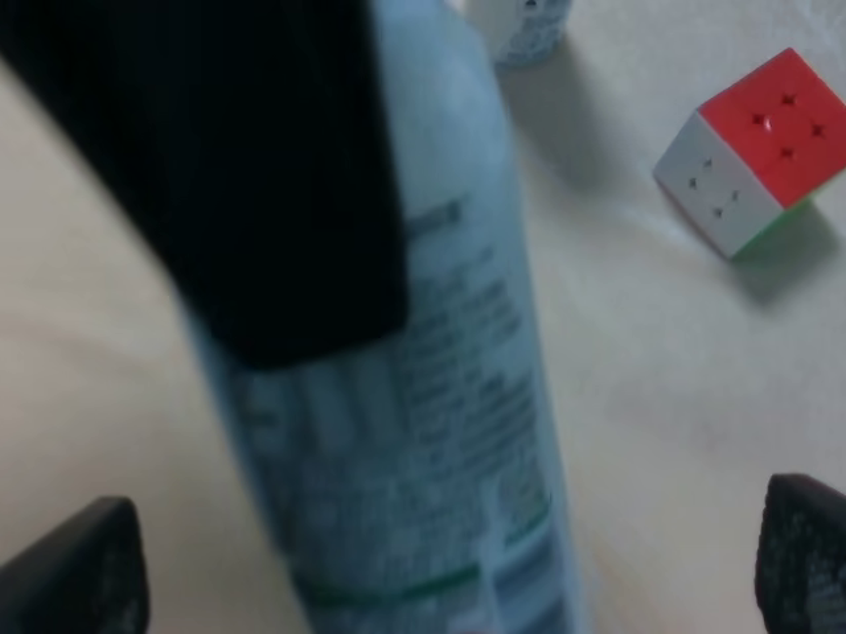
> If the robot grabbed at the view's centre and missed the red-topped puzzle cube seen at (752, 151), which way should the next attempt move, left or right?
right
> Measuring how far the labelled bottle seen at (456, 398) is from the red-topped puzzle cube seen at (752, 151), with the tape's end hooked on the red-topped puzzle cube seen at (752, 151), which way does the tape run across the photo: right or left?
left
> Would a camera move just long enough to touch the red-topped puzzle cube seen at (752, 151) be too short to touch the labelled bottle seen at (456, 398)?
no
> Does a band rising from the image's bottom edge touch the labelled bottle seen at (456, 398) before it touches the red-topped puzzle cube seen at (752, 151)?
yes
